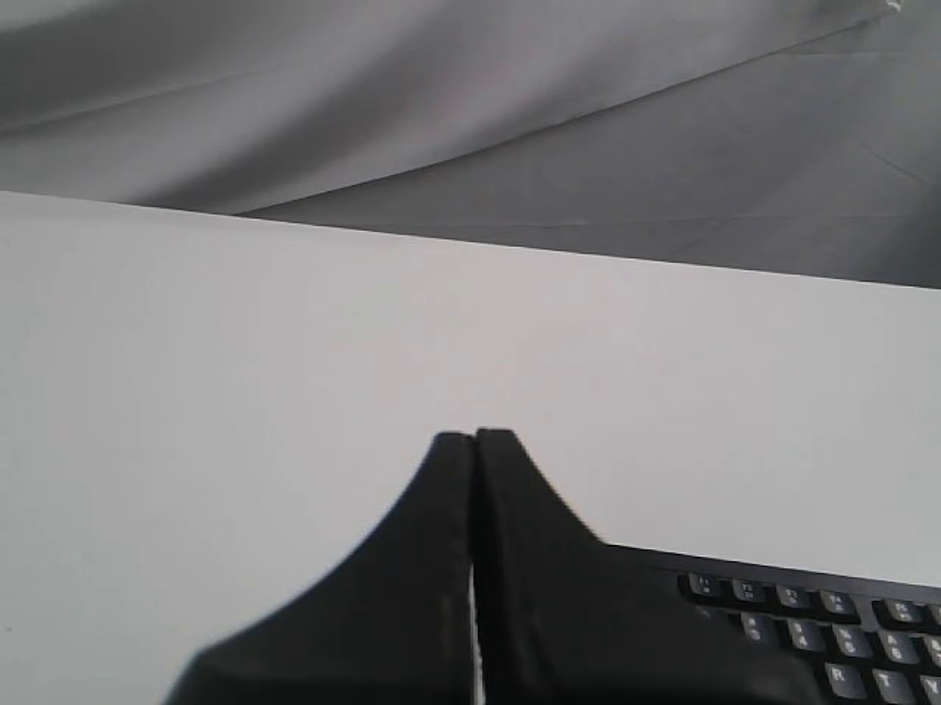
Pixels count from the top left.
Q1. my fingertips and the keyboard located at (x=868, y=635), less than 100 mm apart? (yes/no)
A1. No

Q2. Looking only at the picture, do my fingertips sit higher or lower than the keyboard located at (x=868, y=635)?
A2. Higher

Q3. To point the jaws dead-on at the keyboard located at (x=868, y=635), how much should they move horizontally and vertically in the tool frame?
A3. Right by 160 mm / down by 152 mm

